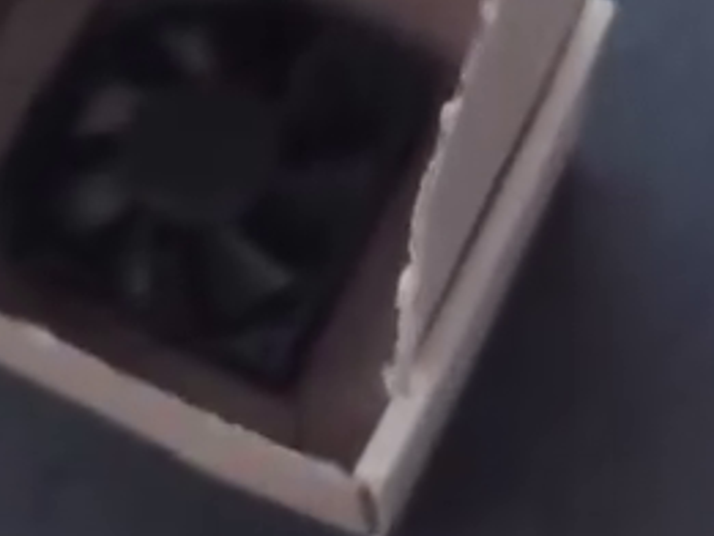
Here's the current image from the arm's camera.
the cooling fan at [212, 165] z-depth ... 0.39 m
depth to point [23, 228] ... 0.39 m
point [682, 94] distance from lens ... 0.43 m
